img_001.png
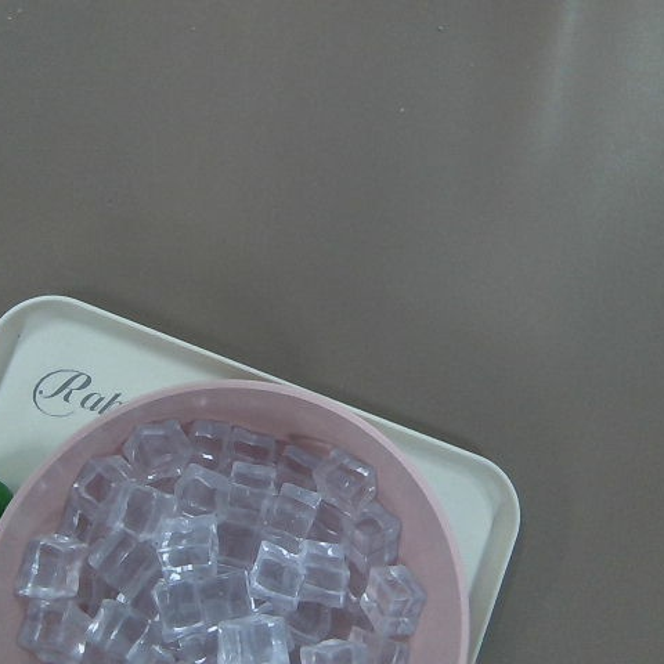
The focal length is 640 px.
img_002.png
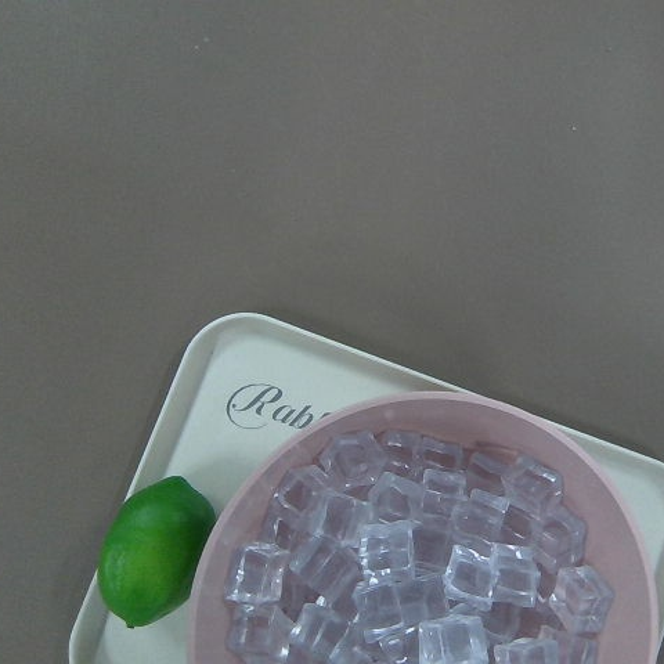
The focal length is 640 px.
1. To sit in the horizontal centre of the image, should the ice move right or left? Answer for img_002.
Left.
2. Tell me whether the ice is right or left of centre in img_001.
Left.
